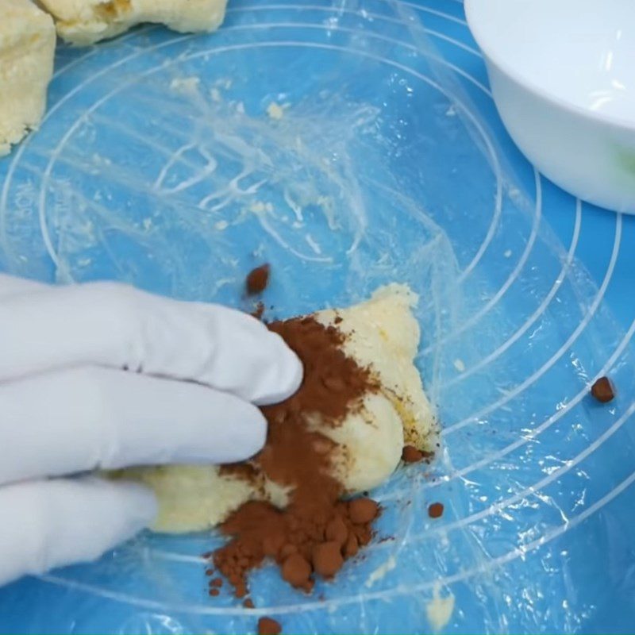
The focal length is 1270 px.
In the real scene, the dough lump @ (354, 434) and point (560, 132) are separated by 0.109 metres, point to point.
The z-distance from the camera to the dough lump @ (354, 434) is 0.327 metres.
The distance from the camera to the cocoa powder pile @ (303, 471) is 0.324 metres.
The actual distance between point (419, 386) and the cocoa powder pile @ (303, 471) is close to 0.048 metres.
